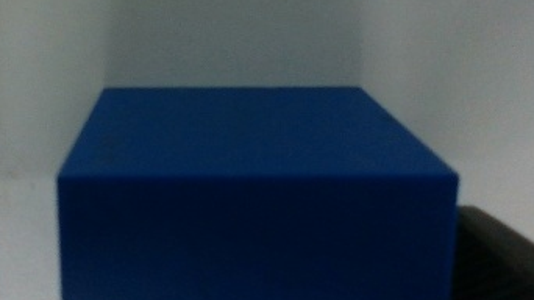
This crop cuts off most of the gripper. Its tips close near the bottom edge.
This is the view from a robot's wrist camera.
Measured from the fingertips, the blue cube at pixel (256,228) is 2.5 centimeters away.
